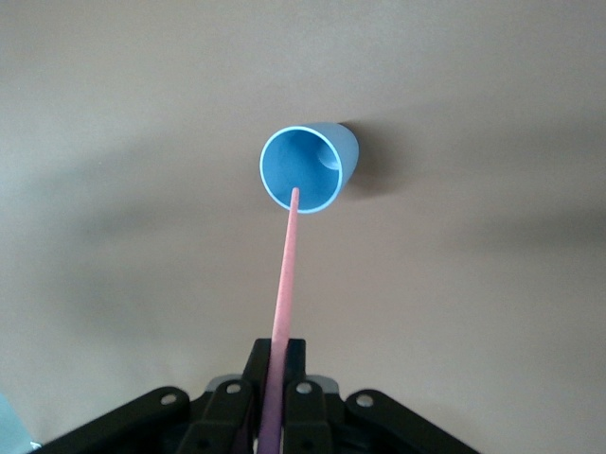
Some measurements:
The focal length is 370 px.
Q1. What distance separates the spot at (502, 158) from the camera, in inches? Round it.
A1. 14 in

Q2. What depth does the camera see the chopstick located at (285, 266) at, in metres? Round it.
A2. 0.21 m

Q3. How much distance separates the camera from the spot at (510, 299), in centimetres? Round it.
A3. 40 cm

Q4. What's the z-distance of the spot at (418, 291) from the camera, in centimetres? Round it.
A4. 44 cm

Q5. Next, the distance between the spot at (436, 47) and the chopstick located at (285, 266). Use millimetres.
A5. 266 mm

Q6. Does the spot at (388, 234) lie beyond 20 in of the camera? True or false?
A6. False

